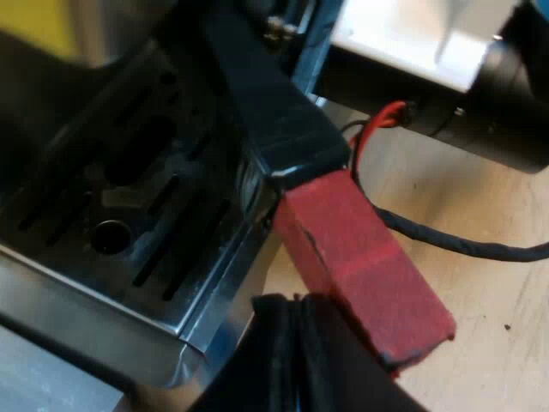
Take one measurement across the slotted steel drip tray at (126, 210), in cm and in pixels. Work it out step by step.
Physical span ~ 11.6 cm
Edges: (66, 129), (235, 249)
Apparent span = sqrt((235 - 66)**2 + (249 - 129)**2) = 207 px
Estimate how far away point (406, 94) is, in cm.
18.8
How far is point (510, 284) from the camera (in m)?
0.35
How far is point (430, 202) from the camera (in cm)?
37.7
